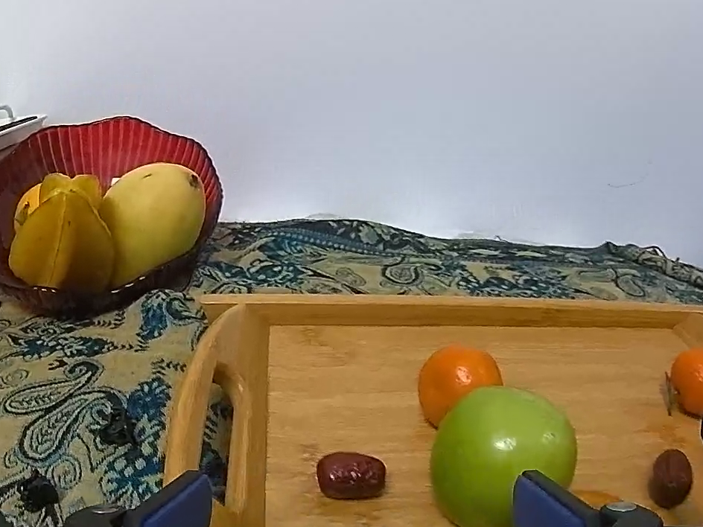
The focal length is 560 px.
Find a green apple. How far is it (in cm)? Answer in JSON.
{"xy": [499, 432], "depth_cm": 19.8}
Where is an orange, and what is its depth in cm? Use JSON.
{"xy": [453, 372], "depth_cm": 25.6}
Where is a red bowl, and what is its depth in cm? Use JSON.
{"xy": [109, 147], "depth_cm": 47.1}
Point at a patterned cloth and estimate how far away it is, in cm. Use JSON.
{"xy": [15, 399], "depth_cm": 28.5}
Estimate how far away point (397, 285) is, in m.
0.440
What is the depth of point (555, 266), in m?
0.532
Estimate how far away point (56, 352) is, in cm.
33.1
